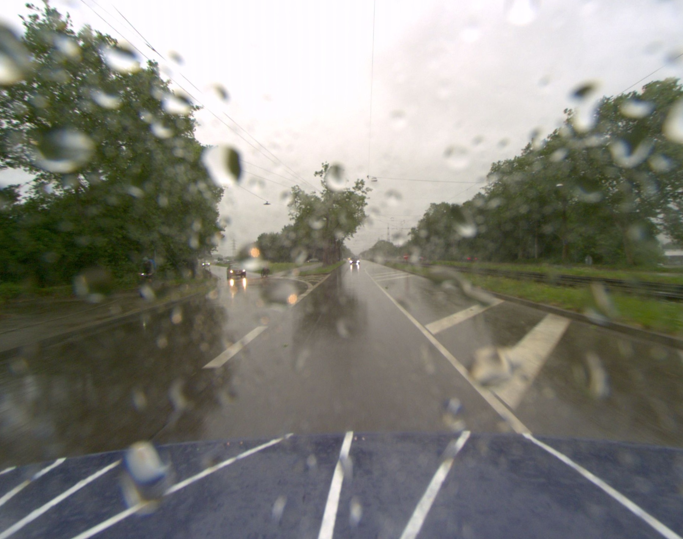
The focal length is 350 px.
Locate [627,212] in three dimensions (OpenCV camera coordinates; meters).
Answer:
(30.31, -6.05, 35.60)

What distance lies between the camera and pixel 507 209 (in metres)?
46.0

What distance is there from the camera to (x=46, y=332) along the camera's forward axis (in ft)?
27.2

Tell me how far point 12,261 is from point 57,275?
237 cm

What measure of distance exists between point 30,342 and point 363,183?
3563cm

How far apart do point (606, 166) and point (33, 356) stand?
137 ft

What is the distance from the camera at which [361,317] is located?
943 centimetres

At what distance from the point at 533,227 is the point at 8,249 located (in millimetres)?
60383

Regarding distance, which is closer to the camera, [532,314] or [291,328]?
[291,328]

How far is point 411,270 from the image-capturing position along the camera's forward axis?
29.9 metres

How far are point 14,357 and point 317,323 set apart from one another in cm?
578

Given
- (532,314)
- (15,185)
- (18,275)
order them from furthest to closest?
1. (15,185)
2. (18,275)
3. (532,314)

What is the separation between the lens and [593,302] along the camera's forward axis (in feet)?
27.8

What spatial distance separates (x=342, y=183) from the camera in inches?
1455

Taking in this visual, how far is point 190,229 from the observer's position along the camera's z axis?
111ft

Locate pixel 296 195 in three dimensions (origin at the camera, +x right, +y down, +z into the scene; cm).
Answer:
(-541, -890, 4136)

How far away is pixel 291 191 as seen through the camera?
39194 millimetres

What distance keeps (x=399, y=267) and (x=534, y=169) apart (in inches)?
1000

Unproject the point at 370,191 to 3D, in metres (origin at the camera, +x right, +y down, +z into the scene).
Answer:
(3.41, -9.27, 40.51)

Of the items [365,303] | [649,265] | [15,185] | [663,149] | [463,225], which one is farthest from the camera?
[463,225]

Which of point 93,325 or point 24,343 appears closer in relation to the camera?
point 24,343

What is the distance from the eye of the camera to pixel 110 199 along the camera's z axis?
21350 millimetres

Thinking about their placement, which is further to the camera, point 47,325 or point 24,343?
point 47,325
